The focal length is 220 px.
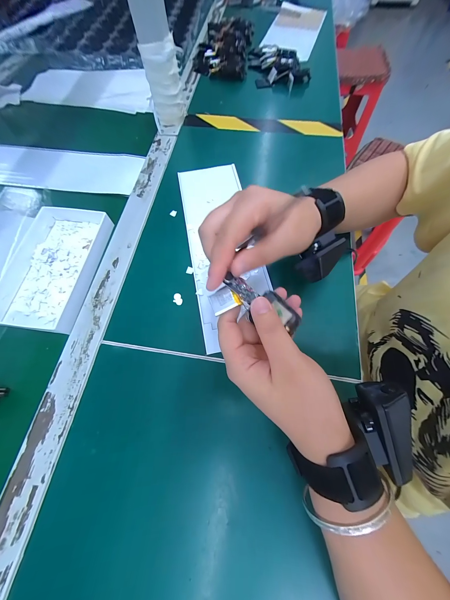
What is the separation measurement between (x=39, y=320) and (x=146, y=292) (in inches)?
5.48

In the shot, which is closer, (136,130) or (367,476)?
(367,476)

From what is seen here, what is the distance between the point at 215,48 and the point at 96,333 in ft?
2.093

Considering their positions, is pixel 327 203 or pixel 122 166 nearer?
pixel 327 203

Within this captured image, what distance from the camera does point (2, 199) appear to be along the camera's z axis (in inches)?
12.79

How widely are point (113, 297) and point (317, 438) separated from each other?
26.1 cm

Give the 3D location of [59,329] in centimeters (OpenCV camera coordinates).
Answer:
(-20.4, 3.6, 26.6)

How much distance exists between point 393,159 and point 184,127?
0.342 m

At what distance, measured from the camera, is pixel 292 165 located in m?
0.427

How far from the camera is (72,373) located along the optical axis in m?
0.244

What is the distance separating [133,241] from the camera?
1.021ft

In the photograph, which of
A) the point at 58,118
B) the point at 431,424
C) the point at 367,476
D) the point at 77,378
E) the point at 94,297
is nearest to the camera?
the point at 367,476

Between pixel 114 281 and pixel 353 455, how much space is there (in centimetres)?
29.8

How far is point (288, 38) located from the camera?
56.5 centimetres

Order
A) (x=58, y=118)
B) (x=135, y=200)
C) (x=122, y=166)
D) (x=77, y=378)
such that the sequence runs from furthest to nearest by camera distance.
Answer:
(x=58, y=118), (x=122, y=166), (x=135, y=200), (x=77, y=378)

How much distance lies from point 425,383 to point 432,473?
7.5cm

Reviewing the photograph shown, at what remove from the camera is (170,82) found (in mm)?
349

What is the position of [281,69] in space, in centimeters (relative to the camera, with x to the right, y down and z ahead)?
(11.9, -48.3, 45.1)

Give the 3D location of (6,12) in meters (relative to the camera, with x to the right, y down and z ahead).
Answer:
(-0.617, -0.811, 0.609)

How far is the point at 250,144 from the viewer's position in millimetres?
400

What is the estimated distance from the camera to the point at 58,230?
32.3 cm

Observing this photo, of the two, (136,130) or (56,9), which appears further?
(56,9)

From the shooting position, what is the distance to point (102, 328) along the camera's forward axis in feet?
0.861
